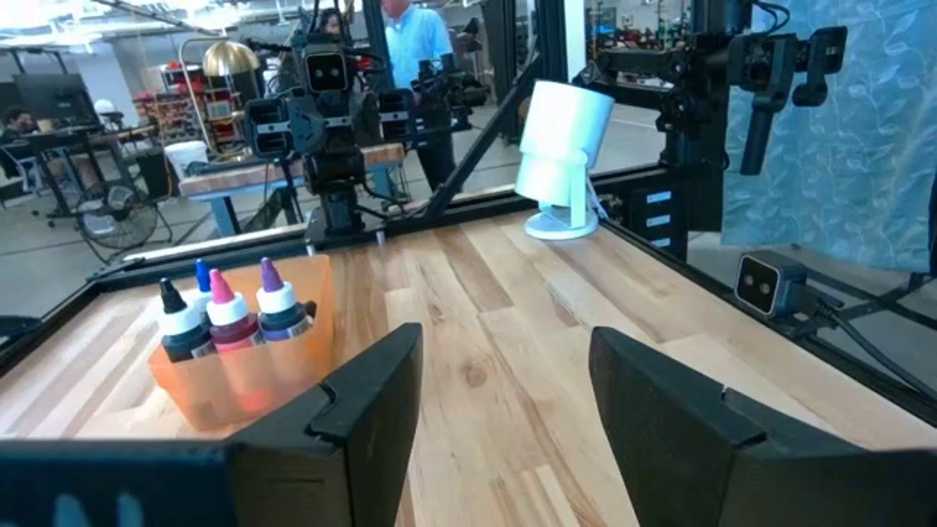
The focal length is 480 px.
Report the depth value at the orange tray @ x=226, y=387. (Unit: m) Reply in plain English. From the viewpoint of this photo, the orange tray @ x=226, y=387 is 0.360 meters away.
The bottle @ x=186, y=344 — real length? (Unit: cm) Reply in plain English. Measured along its longest side, the bottle @ x=186, y=344 is about 6.2 centimeters.
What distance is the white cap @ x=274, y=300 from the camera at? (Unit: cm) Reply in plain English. Measured from the camera, the white cap @ x=274, y=300 is 36.1 centimeters away.
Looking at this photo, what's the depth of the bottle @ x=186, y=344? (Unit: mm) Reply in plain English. The bottle @ x=186, y=344 is at a depth of 351 millimeters.
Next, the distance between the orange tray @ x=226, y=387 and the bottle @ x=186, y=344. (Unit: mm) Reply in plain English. distance from the orange tray @ x=226, y=387 to the bottle @ x=186, y=344 is roughly 43 millimeters
